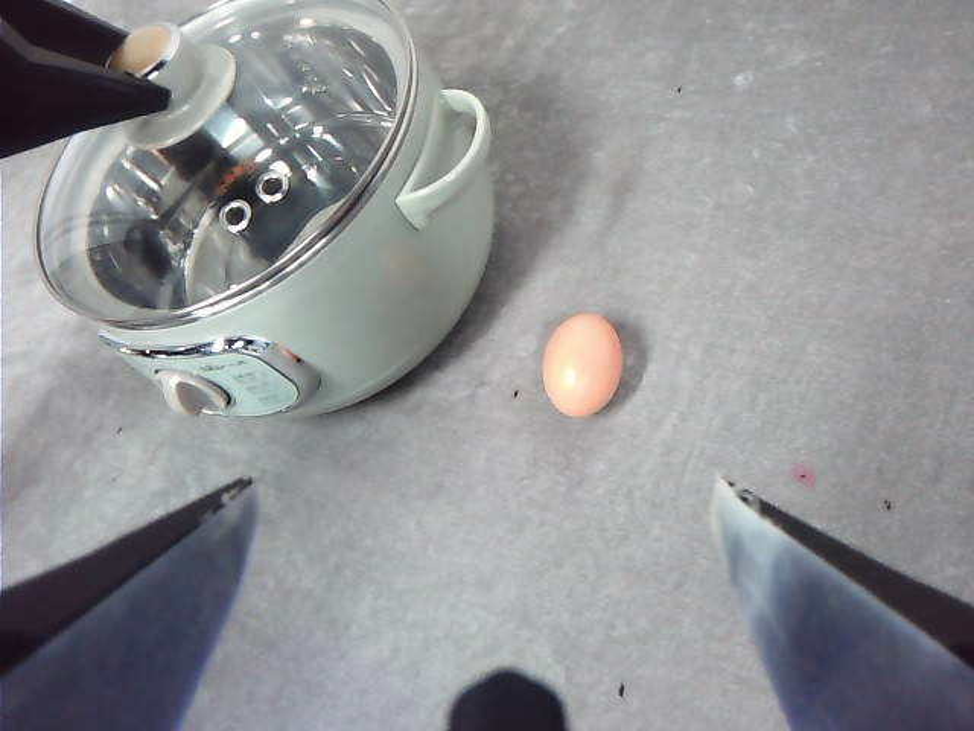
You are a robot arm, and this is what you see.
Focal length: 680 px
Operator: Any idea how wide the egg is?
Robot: I'd estimate 4.2 cm.
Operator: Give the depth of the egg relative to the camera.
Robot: Estimated at 35.4 cm.
